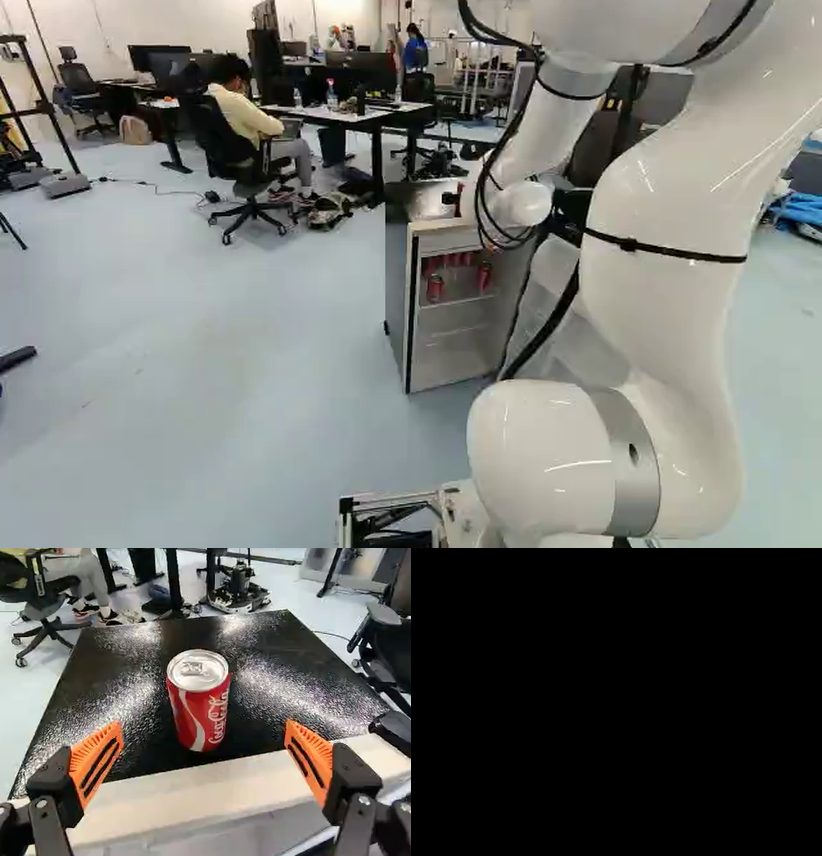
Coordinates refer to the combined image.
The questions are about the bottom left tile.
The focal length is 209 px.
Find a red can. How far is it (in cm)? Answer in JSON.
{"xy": [198, 703], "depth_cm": 17.4}
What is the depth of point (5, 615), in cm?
227.6
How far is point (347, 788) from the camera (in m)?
0.110
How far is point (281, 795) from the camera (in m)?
0.196
